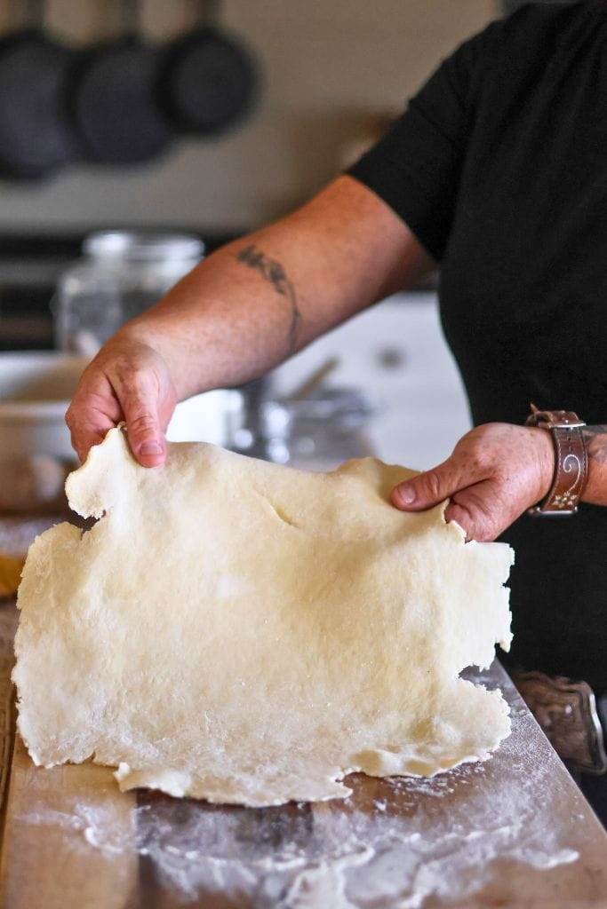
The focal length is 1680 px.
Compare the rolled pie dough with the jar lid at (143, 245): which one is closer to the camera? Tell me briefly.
The rolled pie dough sits closer.

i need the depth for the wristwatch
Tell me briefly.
Its depth is about 108.4 cm.

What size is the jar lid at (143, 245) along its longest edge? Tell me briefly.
It measures roughly 13.9 cm.

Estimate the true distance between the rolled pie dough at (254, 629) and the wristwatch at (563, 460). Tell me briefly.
Best guess: 22.9 cm.

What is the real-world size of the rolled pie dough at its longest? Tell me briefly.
31.4 cm, roughly.

